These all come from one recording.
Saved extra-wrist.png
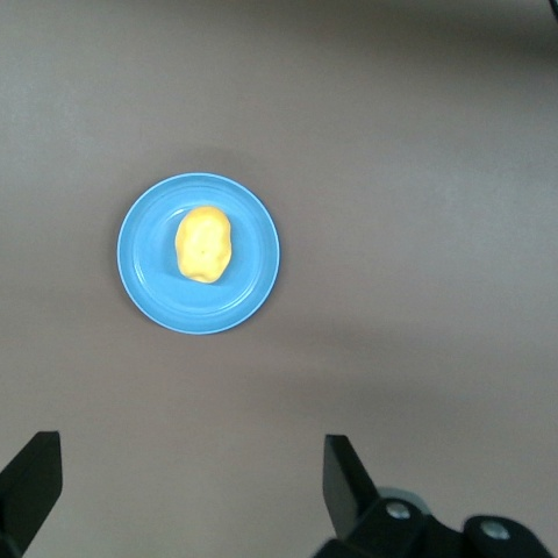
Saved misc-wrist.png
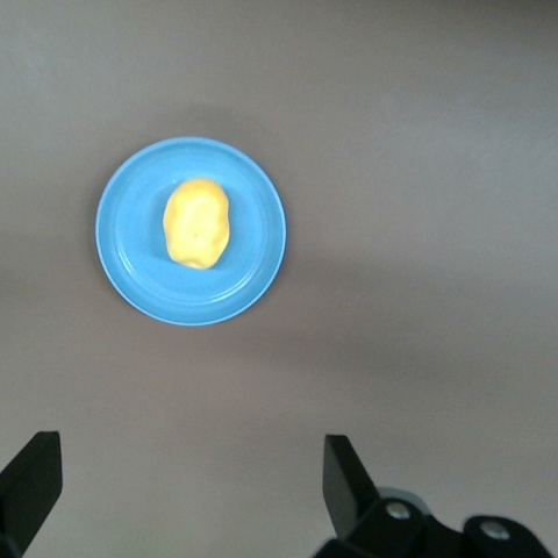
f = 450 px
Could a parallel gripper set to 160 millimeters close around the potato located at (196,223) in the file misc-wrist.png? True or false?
True
